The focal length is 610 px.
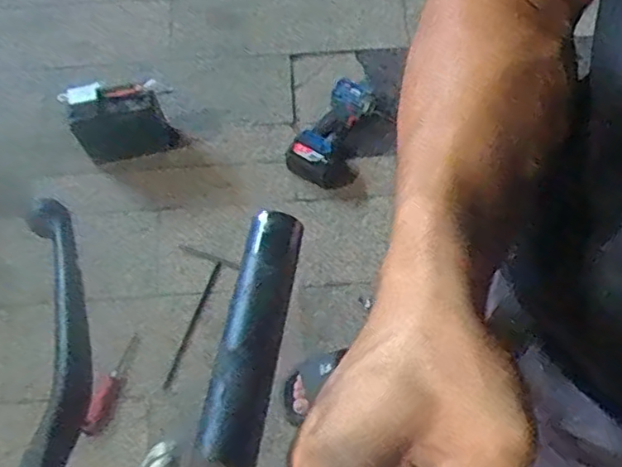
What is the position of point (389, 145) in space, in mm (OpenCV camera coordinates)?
(167, -188, 1310)

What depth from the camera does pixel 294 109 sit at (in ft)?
4.334

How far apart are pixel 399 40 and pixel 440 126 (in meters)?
1.227

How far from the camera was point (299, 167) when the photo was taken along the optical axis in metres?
1.197

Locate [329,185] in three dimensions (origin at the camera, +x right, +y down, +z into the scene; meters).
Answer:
(0.038, -0.099, 1.254)

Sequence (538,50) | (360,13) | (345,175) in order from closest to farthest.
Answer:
1. (538,50)
2. (345,175)
3. (360,13)

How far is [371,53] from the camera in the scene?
138.7 cm

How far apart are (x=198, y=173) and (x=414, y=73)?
94.4cm

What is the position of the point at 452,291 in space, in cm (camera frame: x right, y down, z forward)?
(4.9, 2.0, 21.4)

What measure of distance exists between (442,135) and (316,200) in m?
0.969

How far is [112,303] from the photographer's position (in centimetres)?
113.6

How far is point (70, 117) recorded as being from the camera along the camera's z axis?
1050mm

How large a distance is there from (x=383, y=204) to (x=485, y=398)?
1087mm

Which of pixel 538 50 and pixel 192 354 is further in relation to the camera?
pixel 192 354

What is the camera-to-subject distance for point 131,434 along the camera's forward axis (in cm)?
106.4

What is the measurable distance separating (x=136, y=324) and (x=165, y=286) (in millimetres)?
88

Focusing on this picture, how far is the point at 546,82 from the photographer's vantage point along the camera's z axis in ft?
0.973

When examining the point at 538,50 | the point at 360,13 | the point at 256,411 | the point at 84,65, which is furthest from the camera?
the point at 360,13

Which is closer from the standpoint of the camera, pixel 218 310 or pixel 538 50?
pixel 538 50

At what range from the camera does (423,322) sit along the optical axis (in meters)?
0.206

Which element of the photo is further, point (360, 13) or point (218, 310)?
point (360, 13)

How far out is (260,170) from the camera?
48.93 inches

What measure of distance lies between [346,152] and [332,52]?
288 millimetres
